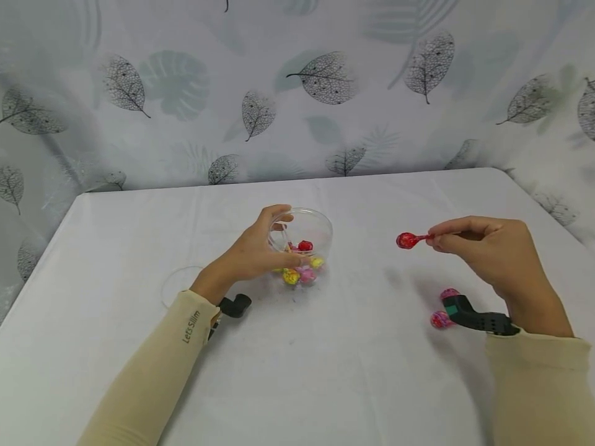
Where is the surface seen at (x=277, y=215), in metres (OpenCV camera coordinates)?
(-0.032, -0.014, 0.458)

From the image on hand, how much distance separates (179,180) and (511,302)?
663mm

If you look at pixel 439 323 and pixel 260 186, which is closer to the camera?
pixel 439 323

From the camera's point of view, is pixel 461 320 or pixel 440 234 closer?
pixel 461 320

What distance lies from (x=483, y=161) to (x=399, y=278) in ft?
1.547

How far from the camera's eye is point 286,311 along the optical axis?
46.8 centimetres

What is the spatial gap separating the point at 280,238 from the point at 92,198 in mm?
490

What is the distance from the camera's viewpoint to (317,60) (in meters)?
0.550

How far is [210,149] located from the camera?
665 mm

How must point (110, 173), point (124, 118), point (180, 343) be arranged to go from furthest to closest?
point (110, 173)
point (124, 118)
point (180, 343)

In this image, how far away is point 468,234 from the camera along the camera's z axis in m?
0.412

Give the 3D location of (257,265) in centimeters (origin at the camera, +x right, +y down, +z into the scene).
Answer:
(-5.4, 6.3, 38.8)

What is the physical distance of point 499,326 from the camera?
352 millimetres

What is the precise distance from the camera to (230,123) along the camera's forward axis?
2.046 ft

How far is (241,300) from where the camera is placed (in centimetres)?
43.4

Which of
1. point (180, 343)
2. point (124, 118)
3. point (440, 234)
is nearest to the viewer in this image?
point (180, 343)

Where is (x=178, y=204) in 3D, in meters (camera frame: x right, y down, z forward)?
(-0.273, -0.048, 0.640)

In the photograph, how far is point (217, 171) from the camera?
705 mm

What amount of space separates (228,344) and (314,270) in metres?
0.186

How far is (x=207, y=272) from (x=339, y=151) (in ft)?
1.534

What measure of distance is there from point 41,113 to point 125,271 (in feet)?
1.231

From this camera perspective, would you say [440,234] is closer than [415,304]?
Yes

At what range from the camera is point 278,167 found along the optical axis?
2.380ft
